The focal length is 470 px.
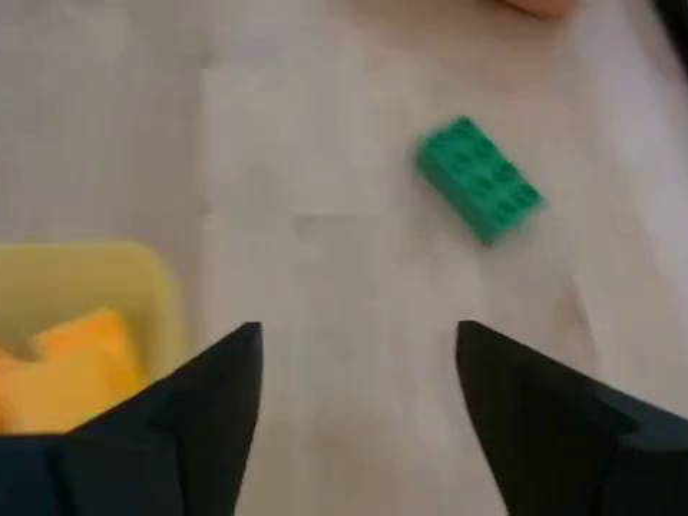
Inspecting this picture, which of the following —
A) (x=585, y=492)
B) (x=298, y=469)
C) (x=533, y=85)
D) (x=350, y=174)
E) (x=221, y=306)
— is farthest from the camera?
(x=533, y=85)

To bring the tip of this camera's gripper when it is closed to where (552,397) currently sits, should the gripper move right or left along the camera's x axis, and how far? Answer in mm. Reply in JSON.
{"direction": "right", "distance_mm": 28}

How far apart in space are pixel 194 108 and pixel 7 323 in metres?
0.14

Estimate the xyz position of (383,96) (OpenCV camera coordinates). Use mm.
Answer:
(21, -88, 255)

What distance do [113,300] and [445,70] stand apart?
21.4 cm

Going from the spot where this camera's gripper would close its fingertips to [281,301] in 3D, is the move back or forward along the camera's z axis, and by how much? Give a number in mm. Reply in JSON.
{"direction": "forward", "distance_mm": 98}

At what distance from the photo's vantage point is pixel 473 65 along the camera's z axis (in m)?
0.27

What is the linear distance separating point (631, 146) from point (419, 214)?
0.13 meters

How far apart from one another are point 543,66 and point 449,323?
16.9 cm

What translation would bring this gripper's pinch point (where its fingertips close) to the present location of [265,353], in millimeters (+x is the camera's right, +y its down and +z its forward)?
(-37, 22, 88)

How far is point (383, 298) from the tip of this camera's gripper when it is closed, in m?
0.10

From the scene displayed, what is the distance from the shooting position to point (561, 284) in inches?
8.87

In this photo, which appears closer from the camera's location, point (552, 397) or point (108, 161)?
point (552, 397)

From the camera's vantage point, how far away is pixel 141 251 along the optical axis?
14.4 centimetres

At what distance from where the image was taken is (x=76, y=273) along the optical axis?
14.8 cm

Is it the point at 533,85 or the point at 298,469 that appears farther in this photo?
the point at 533,85

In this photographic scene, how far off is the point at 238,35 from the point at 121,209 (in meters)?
0.12

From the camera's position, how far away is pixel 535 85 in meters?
0.27

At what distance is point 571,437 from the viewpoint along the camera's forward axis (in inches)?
2.63

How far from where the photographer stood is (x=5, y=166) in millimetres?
216

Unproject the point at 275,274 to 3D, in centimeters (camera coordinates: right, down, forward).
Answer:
(-3.2, 0.8, 21.1)

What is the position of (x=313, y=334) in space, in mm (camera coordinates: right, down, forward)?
(-14, 34, 203)

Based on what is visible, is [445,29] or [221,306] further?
[445,29]

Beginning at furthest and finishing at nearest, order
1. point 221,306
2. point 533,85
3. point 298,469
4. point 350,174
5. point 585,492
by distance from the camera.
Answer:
point 533,85, point 350,174, point 221,306, point 298,469, point 585,492

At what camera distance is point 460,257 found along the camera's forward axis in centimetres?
22.5

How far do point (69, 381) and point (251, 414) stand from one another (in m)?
0.10

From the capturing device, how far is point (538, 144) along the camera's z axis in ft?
0.83
